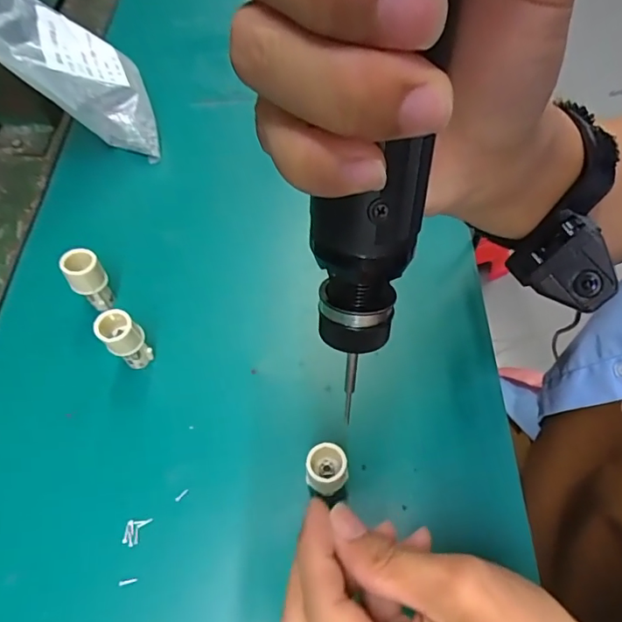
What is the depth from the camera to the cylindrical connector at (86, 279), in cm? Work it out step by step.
Edges: (70, 249), (106, 310)
Real size across the view ≈ 4.2 cm
Apparent size = √((106 - 70)² + (310 - 249)²) = 71 px
Focal length ≈ 500 px
Distance from the camera = focal length · real size / apparent size = 500 · 4.2 / 71 = 29.6 cm
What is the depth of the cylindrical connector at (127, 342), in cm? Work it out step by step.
Edges: (100, 313), (148, 364)
Real size across the view ≈ 4.0 cm
Apparent size = √((148 - 100)² + (364 - 313)²) = 70 px
Distance from the camera = focal length · real size / apparent size = 500 · 4.0 / 70 = 28.6 cm
